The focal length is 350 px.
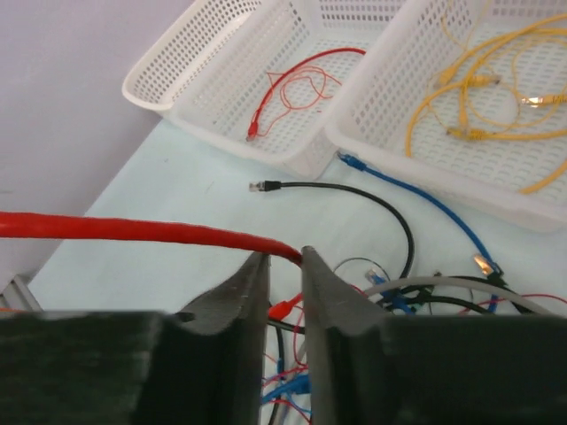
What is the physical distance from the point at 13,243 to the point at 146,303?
0.34 meters

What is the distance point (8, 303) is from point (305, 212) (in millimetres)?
569

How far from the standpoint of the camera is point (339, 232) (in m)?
0.42

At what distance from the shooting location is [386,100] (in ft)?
1.36

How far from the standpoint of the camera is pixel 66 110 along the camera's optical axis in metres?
0.62

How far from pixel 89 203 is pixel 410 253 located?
0.64 metres

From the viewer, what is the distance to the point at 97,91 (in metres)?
0.65

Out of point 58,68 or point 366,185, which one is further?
point 58,68

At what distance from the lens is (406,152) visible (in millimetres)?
420

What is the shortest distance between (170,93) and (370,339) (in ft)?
2.57

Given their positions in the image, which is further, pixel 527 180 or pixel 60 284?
pixel 60 284

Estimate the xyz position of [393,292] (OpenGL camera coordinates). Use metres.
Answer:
(0.105, -0.077, -0.341)

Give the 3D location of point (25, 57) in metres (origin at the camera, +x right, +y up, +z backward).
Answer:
(-0.423, 0.253, -0.553)

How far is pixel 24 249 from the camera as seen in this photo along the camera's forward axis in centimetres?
64.3

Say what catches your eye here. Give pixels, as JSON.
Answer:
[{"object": "blue cable", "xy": [419, 190]}, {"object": "black cable", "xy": [354, 189]}]

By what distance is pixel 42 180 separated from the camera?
24.70 inches

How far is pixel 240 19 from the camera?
75.5 centimetres

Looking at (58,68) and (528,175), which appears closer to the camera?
(528,175)
